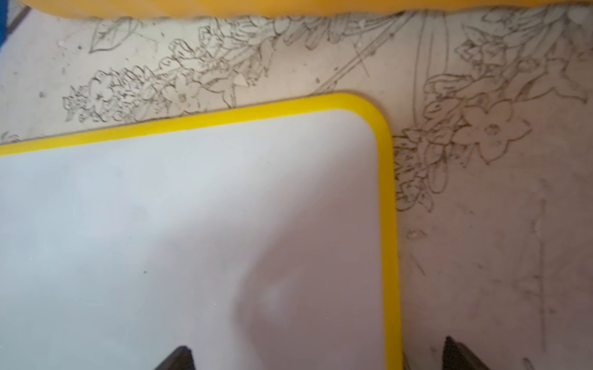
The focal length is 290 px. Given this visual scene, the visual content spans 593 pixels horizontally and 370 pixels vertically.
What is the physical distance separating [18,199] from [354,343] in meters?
0.199

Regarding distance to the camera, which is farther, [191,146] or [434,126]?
[191,146]

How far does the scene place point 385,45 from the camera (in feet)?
0.371

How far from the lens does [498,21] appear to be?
99 millimetres

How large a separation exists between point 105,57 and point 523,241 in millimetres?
208

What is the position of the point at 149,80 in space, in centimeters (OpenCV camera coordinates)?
(-7.2, -4.9, 15.5)

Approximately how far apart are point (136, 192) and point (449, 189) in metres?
0.139

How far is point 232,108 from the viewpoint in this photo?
0.443ft

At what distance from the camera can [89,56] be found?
0.173m

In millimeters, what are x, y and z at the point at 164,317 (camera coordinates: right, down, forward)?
(-59, 56, 134)

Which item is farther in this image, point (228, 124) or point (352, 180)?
point (228, 124)

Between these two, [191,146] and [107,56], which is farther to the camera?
[107,56]

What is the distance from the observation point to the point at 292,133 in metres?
0.123

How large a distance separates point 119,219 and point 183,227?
1.50 inches

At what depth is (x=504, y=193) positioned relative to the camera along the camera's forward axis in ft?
0.303

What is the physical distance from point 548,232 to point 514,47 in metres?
0.059

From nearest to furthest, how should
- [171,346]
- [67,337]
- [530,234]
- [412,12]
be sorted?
[530,234] → [412,12] → [171,346] → [67,337]

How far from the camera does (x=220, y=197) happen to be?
131 millimetres

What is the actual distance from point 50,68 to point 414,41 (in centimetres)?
20.1

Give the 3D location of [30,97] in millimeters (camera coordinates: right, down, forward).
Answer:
(-155, -47, 187)

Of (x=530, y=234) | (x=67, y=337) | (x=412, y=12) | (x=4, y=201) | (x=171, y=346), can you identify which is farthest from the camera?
(x=4, y=201)

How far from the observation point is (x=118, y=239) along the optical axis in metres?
0.149

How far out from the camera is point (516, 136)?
93 mm
